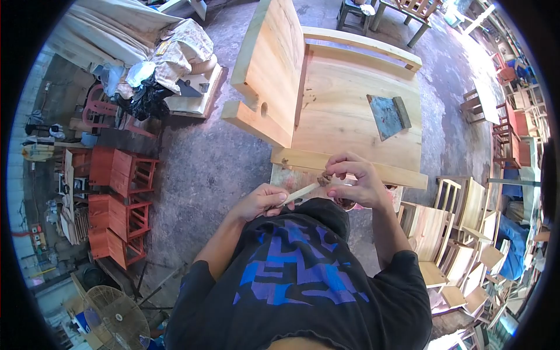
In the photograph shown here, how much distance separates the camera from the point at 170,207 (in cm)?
174.3

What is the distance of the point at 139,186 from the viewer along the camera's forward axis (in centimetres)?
180.3

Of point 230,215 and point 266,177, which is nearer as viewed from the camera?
point 230,215

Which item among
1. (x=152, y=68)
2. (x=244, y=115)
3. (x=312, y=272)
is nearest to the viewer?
(x=244, y=115)

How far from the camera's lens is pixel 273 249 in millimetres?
362

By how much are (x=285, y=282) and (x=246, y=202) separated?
0.175 metres

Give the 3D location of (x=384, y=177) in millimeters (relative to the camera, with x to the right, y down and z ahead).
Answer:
(246, -15, 381)

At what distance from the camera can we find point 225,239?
0.383m

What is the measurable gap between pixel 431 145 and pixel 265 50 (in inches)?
78.97

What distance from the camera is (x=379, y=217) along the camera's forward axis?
317 mm

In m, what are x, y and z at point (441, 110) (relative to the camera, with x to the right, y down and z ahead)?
(1.916, -0.877, 1.353)

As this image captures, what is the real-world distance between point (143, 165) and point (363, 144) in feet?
8.153

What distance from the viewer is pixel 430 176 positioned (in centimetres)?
140.9

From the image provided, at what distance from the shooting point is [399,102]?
1.345ft

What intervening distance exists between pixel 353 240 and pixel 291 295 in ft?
4.751

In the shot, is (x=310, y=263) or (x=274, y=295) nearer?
(x=274, y=295)

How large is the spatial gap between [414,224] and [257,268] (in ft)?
3.621

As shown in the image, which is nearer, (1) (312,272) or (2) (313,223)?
(1) (312,272)

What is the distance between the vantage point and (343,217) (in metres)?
0.501

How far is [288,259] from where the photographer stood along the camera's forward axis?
326 mm

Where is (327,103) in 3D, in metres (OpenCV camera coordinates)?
(0.128, -0.223, 0.454)

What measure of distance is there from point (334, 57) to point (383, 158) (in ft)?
1.142

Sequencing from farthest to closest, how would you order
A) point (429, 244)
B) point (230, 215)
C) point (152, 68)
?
point (429, 244) > point (152, 68) > point (230, 215)
